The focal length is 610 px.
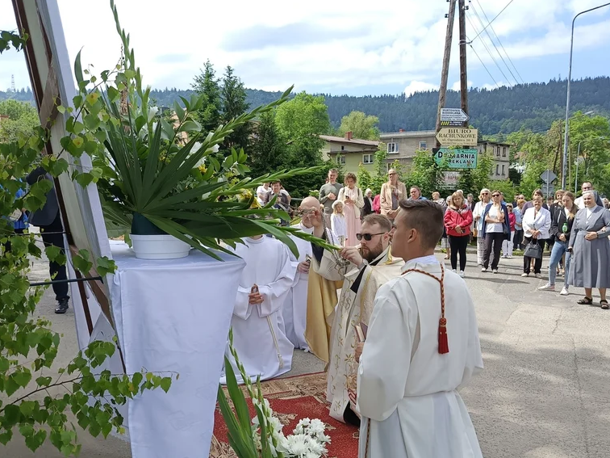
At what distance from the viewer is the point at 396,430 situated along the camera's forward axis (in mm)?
3025

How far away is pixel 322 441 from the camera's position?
2.76 metres

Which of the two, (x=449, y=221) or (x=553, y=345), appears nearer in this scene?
(x=553, y=345)

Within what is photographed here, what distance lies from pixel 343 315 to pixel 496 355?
290 cm

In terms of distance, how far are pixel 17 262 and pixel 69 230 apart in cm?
128

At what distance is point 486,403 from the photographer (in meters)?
5.30

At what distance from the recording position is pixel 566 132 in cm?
2545

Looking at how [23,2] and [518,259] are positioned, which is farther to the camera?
[518,259]

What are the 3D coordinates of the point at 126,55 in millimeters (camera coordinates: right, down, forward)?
(-622, -604, 2192)

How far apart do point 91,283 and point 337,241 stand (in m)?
4.57

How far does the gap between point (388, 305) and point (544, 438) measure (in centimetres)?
247

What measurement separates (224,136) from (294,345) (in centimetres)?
512

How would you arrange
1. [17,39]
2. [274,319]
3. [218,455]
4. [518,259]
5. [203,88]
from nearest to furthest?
[17,39]
[218,455]
[274,319]
[518,259]
[203,88]

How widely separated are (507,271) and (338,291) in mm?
8370

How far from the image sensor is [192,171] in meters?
2.37

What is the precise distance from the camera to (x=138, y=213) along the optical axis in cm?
233

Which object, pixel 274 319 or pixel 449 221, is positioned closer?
pixel 274 319

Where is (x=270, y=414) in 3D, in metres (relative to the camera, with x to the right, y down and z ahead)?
(-0.15, 0.81, 2.68)

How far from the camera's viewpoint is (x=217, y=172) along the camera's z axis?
7.89ft

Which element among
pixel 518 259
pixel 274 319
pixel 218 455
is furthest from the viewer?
pixel 518 259

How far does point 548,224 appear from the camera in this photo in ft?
40.9

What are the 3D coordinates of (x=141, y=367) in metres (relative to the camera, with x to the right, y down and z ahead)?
(-0.55, 0.47, 2.08)

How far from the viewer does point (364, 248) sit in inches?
177
